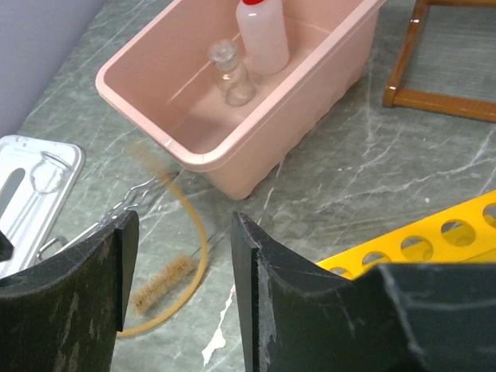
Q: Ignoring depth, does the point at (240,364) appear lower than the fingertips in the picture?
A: yes
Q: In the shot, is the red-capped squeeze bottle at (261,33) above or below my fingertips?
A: above
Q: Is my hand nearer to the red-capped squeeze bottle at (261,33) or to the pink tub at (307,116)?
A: the pink tub
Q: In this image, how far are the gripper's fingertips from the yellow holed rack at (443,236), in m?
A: 0.228 m
